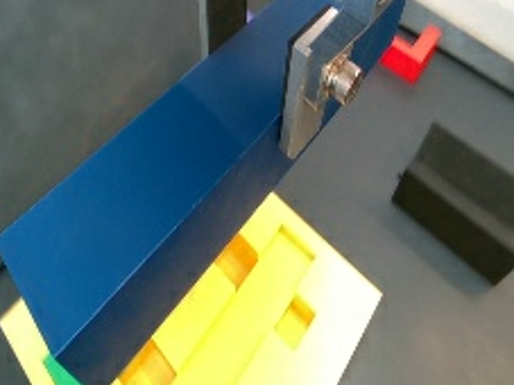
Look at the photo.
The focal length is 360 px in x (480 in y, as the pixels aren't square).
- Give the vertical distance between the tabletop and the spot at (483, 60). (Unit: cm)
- 1.6 centimetres
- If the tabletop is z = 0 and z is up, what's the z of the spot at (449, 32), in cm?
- 2.0 centimetres
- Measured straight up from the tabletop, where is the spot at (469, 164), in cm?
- 2.7 centimetres
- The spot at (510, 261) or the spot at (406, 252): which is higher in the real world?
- the spot at (510, 261)
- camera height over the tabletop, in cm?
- 34.5 centimetres
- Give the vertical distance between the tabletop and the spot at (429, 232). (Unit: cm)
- 0.0 centimetres
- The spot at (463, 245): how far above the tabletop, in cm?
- 1.6 centimetres
